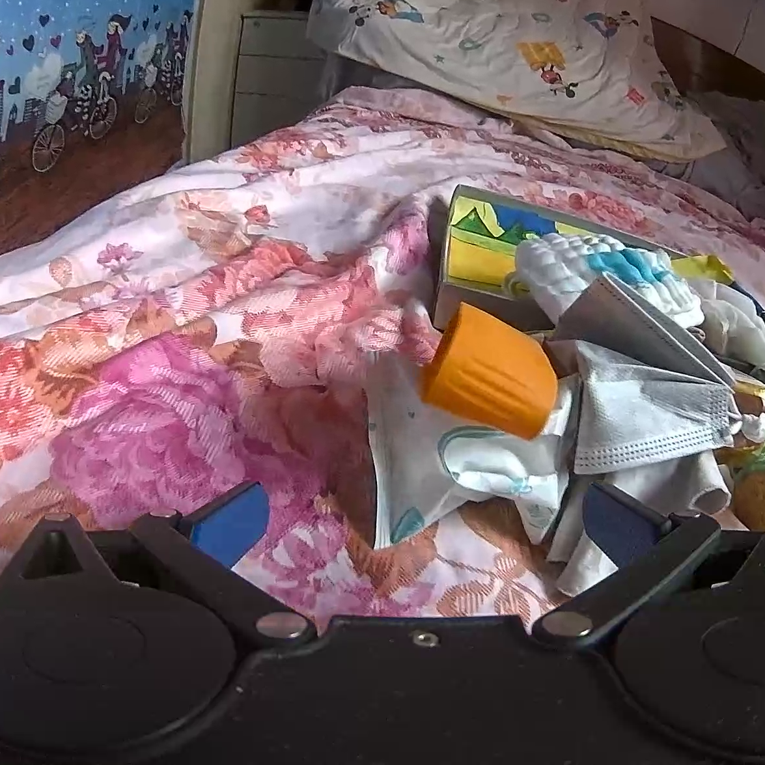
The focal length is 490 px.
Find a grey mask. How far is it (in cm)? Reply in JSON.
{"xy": [648, 420], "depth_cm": 19.4}
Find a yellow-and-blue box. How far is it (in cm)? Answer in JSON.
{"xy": [479, 245], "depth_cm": 48.5}
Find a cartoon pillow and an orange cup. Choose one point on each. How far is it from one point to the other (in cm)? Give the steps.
Cartoon pillow: at (505, 17), depth ≈ 101.7 cm
Orange cup: at (489, 375), depth ≈ 16.4 cm
Difference in the image plane ≈ 93.2 cm
Depth difference = 101.7 − 16.4 = 85.3 cm
Distance = √(difference in the image plane² + depth difference²) = √(93.2² + 85.3²) = 126.3 cm
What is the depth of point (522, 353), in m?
0.174
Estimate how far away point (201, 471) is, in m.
0.194
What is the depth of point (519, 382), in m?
0.165
